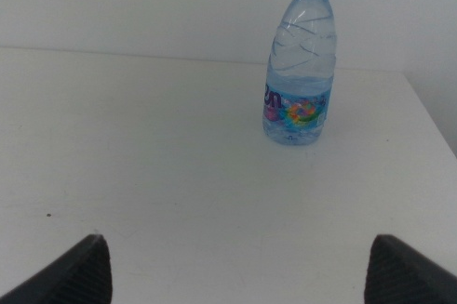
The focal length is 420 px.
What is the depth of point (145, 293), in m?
0.294
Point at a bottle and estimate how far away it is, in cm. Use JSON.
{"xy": [301, 69], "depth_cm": 39.1}
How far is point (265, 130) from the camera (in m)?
0.453
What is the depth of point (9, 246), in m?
0.320
